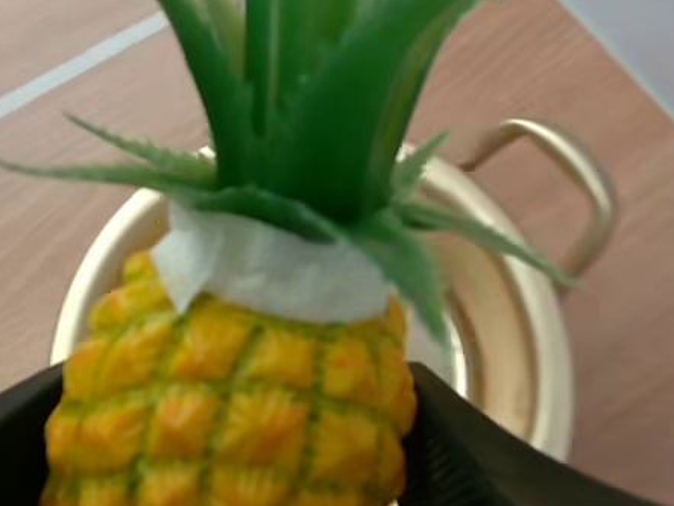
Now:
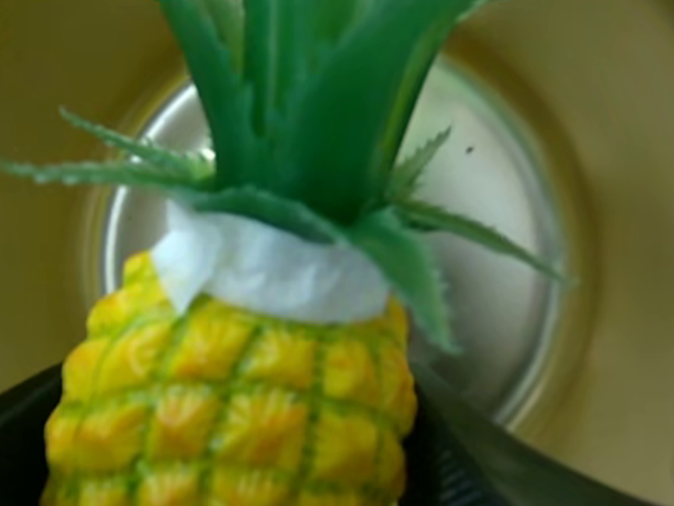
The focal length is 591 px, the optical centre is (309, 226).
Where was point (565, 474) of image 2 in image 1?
on the gripper
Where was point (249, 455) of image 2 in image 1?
moved
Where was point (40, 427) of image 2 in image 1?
on the gripper
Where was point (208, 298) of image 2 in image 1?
moved
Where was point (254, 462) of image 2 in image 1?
moved
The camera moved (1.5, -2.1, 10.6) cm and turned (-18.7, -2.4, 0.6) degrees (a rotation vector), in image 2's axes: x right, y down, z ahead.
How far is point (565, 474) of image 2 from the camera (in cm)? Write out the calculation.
Same point in image 1: it moves with the camera, so can't triangulate
Estimated depth ≈ 7.2 cm
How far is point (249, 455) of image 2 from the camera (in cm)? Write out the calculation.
Same point in image 1: it moved, so can't triangulate
Estimated depth ≈ 7.7 cm
